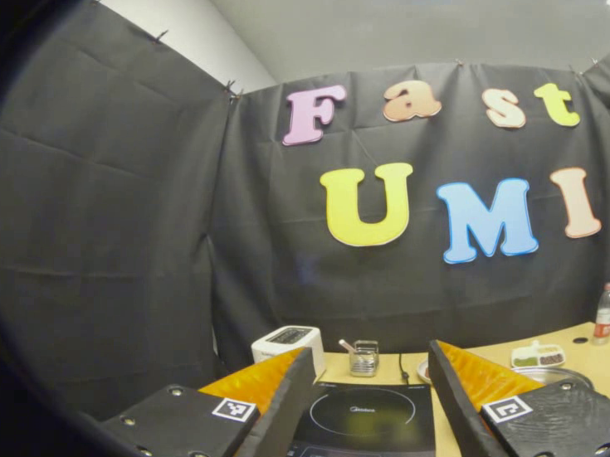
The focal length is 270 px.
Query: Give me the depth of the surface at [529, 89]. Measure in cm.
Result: It's roughly 75.3cm from the lens.
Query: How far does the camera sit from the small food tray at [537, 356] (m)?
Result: Roughly 0.456m from the viewpoint.
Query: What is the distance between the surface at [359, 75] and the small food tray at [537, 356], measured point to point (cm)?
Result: Straight line: 155.9cm.
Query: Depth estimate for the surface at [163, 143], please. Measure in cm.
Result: Roughly 96.7cm.
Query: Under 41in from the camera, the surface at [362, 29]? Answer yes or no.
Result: no
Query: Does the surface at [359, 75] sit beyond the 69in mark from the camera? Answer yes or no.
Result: no
